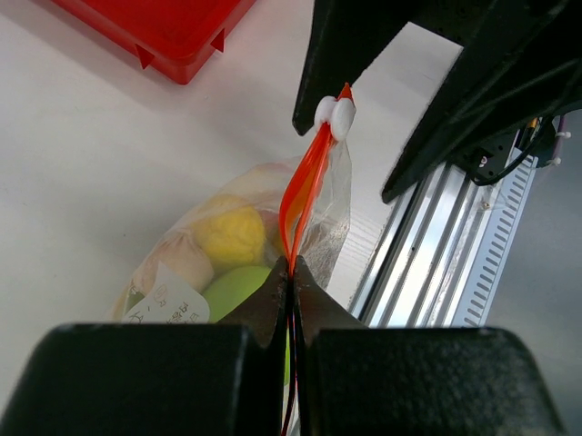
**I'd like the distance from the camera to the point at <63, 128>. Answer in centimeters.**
34.9

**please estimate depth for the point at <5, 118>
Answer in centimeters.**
33.9

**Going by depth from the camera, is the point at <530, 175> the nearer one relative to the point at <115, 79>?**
No.

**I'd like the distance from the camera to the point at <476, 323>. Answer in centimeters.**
40.9

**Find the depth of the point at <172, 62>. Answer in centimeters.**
31.3

